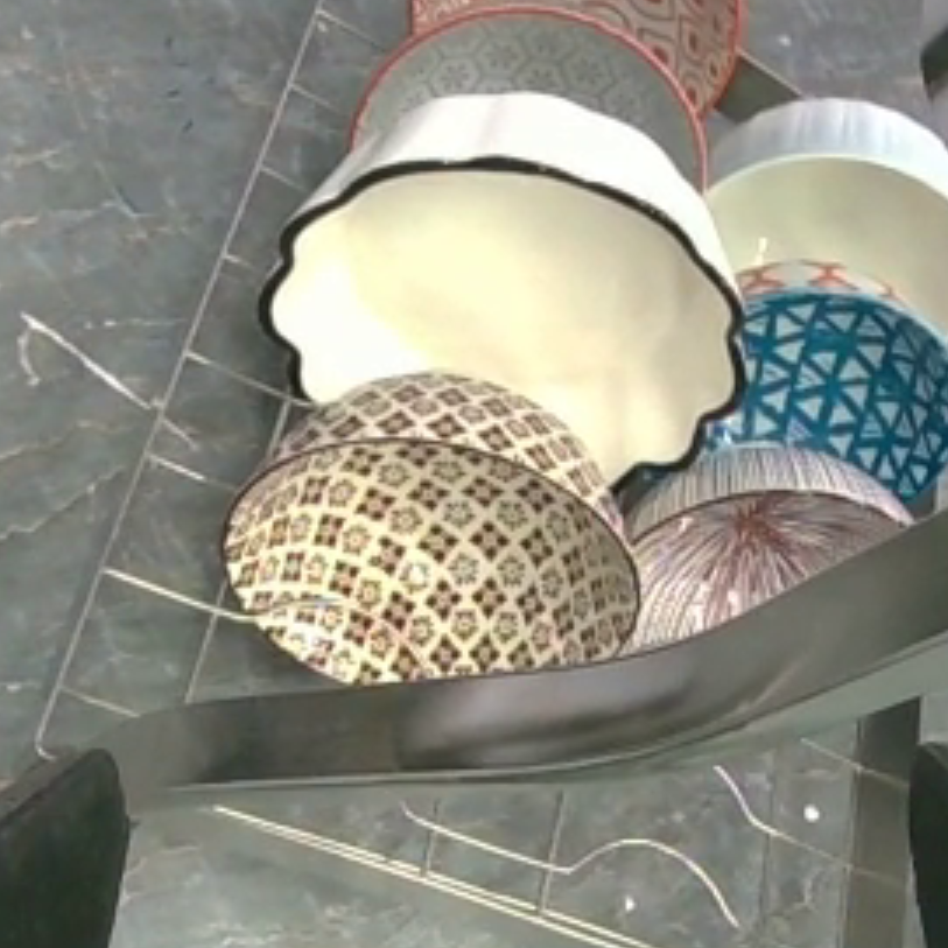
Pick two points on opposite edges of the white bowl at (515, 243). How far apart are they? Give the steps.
Real size ≈ 13.0 cm
Opposite edges: (295, 213), (735, 327)
Size in pixels = √((735 − 295)² + (327 − 213)²) = 455 px
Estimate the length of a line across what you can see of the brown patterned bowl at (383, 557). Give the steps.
Real size ≈ 11.3 cm
Opposite edges: (225, 559), (631, 559)
Size in pixels = 631 − 225 = 406 px
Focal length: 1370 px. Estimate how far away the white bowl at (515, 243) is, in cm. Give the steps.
Distance = focal length × real size ÷ size in pixels = 1370 × 13.0 ÷ 455 = 39.1 cm
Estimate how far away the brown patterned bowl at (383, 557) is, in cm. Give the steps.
Distance = focal length × real size ÷ size in pixels = 1370 × 11.3 ÷ 406 = 38.1 cm
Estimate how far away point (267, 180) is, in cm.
50.3
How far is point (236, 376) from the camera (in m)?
0.47
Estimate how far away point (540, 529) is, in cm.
40.0
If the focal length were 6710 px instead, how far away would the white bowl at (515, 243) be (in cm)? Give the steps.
Distance = focal length × real size ÷ size in pixels = 6710 × 13.0 ÷ 455 = 191.7 cm
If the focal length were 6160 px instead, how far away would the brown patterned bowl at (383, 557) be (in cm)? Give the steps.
Distance = focal length × real size ÷ size in pixels = 6160 × 11.3 ÷ 406 = 171.4 cm
